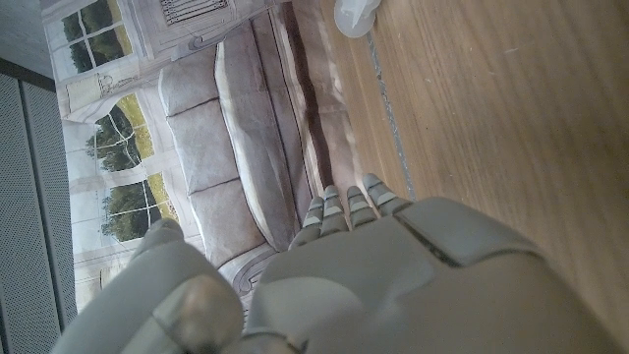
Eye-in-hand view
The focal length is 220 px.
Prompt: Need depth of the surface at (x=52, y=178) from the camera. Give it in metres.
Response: 1.113 metres

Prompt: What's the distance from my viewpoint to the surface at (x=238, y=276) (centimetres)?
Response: 53.3 centimetres

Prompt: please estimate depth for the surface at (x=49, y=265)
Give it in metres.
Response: 1.075 metres

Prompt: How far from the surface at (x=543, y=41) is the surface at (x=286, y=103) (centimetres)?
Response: 48.6 centimetres

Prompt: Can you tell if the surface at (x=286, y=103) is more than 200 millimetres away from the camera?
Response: yes

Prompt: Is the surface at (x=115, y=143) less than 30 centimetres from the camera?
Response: no

